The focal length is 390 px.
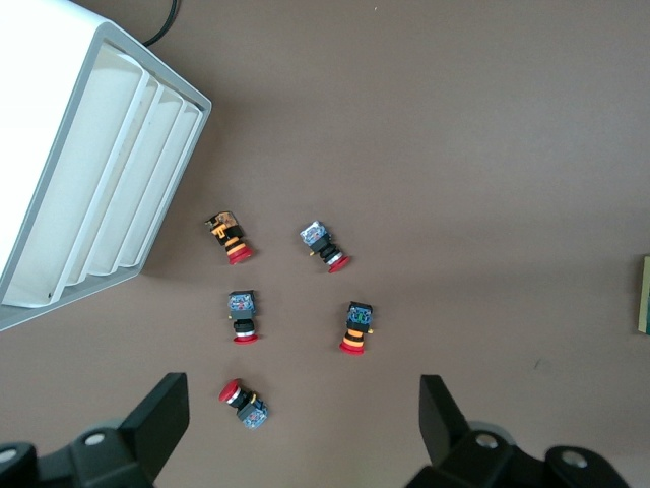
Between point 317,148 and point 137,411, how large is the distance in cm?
51.1

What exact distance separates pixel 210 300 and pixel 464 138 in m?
0.462

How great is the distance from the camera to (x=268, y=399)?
2.098 feet

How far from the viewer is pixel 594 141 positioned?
0.590 m

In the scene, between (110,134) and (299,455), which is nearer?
(110,134)

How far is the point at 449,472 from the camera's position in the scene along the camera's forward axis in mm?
88

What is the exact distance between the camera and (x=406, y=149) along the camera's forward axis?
1.938 ft

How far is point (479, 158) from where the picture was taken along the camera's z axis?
23.32 inches

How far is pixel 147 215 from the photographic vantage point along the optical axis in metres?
0.553

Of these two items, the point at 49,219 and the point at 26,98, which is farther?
the point at 49,219

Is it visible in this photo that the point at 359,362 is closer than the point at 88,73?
No

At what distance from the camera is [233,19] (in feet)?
1.859

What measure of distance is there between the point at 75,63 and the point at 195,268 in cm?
35.3

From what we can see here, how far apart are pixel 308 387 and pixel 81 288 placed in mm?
361

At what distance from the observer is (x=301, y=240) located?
0.607 m

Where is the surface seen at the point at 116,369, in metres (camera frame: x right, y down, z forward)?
(-0.343, 0.196, 0.632)

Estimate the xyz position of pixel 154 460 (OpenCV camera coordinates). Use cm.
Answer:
(-5.4, 6.6, 12.3)
